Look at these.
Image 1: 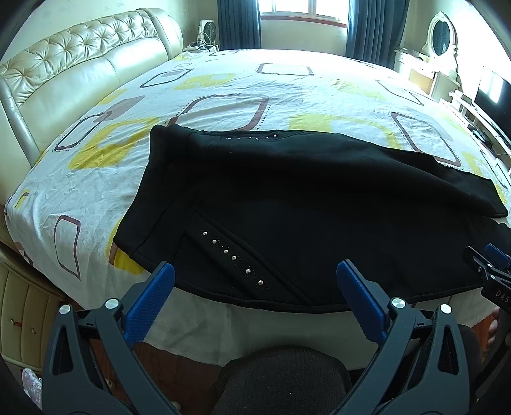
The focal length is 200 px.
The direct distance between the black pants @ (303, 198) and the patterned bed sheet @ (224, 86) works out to 50.8 centimetres.
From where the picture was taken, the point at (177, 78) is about 68.6 centimetres away.
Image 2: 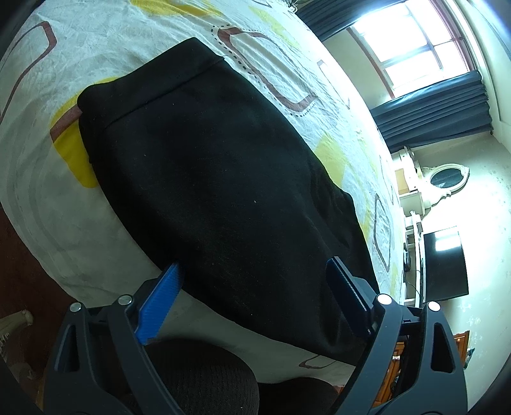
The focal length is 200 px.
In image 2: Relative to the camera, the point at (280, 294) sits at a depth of 15.1 centimetres.
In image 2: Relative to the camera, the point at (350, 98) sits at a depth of 77.4 centimetres.
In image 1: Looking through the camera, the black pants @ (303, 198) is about 22.7 centimetres away.
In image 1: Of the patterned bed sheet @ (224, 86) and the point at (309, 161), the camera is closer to the point at (309, 161).
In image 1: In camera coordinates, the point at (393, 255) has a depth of 18.1 centimetres.
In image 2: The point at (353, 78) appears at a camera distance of 225.6 centimetres.
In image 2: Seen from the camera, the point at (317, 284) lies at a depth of 19.1 centimetres.
